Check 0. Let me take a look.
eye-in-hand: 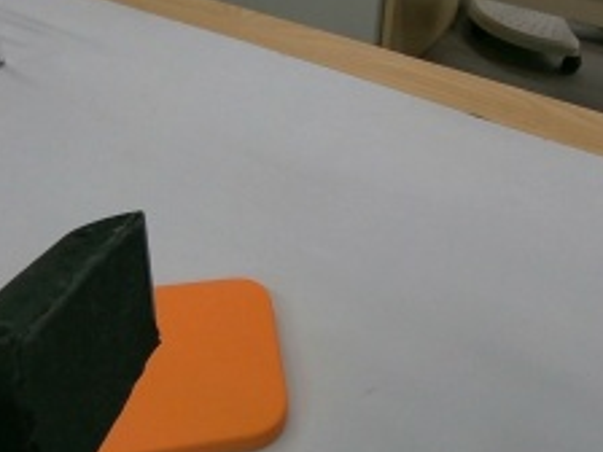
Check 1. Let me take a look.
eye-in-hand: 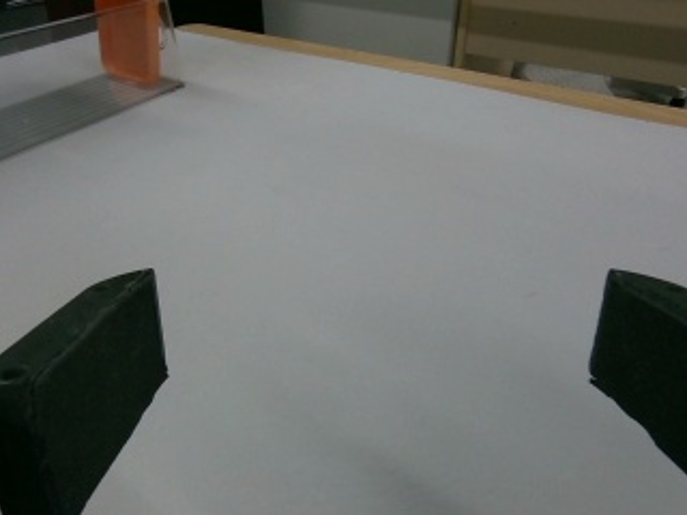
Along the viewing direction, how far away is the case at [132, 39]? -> about 37.0 centimetres
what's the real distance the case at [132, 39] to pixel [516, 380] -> about 37.7 centimetres
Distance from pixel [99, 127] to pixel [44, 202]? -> about 10.4 centimetres
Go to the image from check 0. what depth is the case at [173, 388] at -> about 21.9 centimetres
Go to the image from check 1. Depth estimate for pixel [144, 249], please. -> about 23.7 centimetres
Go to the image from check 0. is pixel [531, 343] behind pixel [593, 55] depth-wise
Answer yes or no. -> no
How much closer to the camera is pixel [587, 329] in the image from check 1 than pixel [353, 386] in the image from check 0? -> 4.1 centimetres
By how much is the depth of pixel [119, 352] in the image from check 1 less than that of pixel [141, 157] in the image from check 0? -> 26.4 centimetres
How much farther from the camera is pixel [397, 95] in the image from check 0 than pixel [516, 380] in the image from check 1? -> 22.7 centimetres
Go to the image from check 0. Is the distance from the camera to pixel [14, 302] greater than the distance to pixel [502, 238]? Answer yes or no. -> no
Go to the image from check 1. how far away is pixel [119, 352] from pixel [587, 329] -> about 18.1 centimetres
